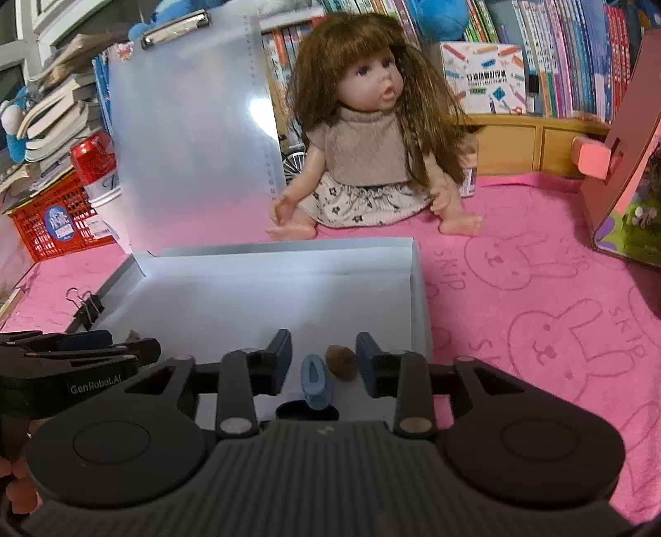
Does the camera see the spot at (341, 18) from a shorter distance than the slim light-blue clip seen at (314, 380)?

No.

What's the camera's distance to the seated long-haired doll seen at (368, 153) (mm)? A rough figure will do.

About 297 mm.

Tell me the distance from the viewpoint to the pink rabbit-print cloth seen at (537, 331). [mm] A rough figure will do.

About 178 mm.

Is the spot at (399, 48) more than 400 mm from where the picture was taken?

No.

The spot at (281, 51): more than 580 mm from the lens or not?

No.

